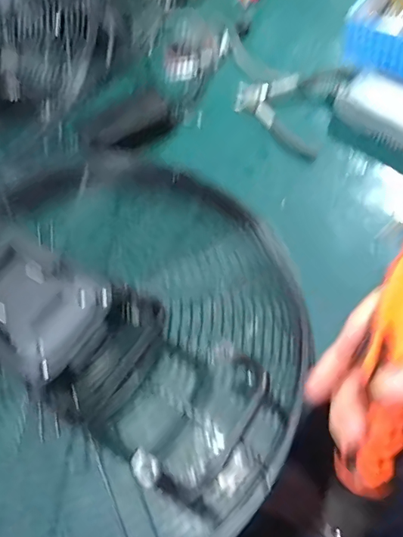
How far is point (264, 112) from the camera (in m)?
0.549
